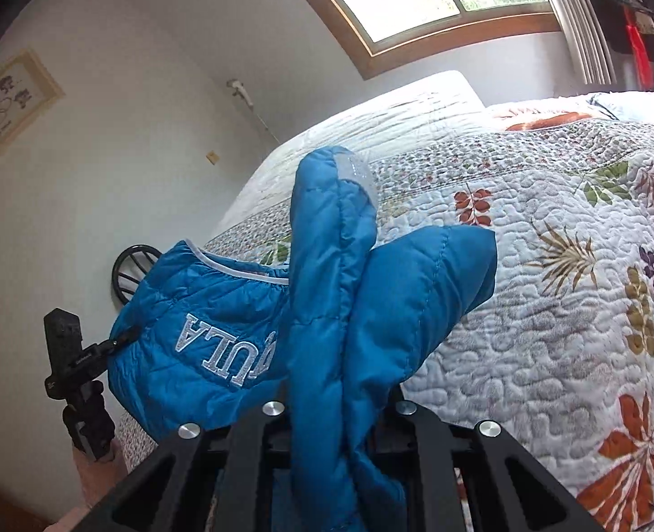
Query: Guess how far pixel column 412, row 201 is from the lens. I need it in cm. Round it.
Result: 43 centimeters
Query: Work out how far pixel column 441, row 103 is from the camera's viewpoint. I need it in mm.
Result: 647 millimeters
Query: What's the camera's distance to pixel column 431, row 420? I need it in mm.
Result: 68 millimeters
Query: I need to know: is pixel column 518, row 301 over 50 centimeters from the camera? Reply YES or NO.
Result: NO
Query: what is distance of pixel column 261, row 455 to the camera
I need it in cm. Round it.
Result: 6 centimeters
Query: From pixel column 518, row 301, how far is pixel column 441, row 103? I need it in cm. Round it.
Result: 67 centimeters
